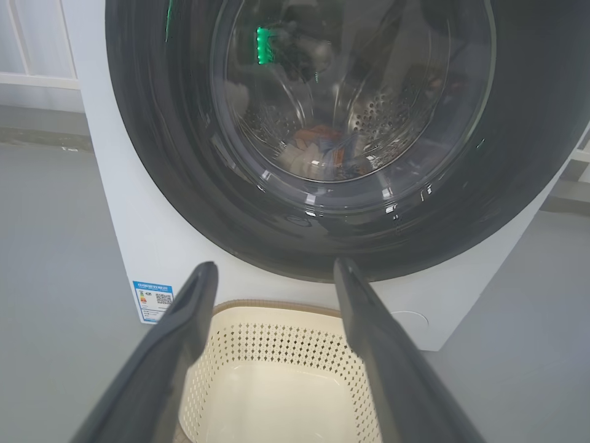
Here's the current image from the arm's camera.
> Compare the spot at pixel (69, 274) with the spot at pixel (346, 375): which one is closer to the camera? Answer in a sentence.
Of the spot at pixel (69, 274) and the spot at pixel (346, 375), the lower depth value goes to the spot at pixel (346, 375).
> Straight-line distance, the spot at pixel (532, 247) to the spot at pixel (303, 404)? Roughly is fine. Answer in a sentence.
Taking depth into account, the spot at pixel (532, 247) and the spot at pixel (303, 404) are 92 centimeters apart.
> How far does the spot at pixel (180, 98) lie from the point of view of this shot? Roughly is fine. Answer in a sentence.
From the viewpoint of this photo, the spot at pixel (180, 98) is 31 centimeters away.
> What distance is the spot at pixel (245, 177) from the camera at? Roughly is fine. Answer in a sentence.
Seen from the camera, the spot at pixel (245, 177) lies at a depth of 38 centimeters.
